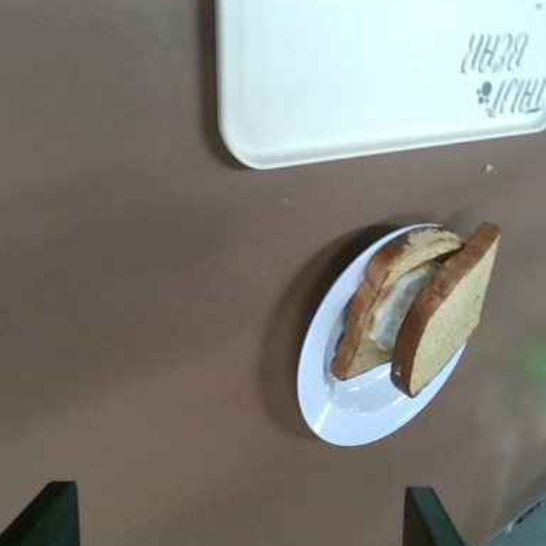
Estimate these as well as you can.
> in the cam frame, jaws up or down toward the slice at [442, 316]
Up
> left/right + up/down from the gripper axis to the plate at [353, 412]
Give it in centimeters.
8.2 cm to the right; 6.8 cm down
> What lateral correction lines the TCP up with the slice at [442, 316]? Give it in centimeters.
13.8 cm to the right
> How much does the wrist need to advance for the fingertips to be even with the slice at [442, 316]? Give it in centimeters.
27.2 cm
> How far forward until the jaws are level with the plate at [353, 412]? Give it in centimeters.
35.5 cm
